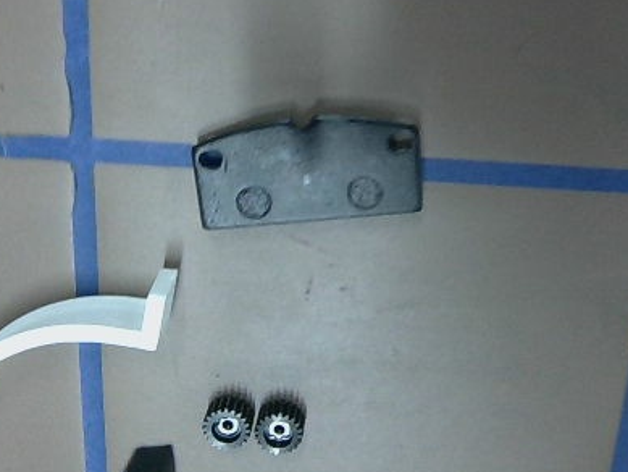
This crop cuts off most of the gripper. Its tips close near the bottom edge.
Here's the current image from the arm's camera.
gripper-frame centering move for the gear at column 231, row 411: Left by 6.1 centimetres, down by 5.7 centimetres.
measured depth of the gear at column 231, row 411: 32.5 centimetres.
